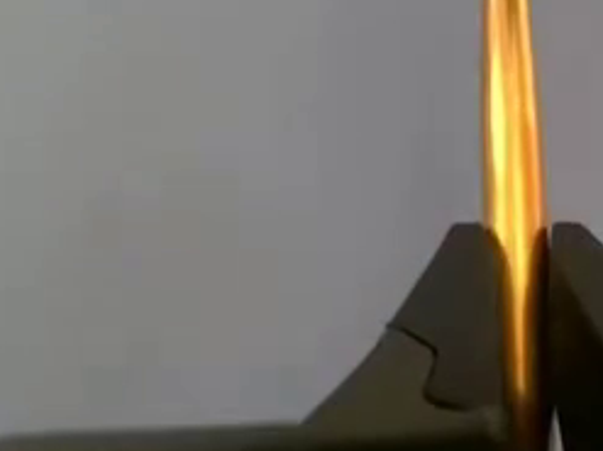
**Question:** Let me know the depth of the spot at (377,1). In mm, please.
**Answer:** 172 millimetres.

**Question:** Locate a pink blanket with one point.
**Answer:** The camera can't see the pink blanket from here.

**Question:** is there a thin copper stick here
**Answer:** Yes.

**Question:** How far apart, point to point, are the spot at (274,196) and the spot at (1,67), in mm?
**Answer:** 65 millimetres.

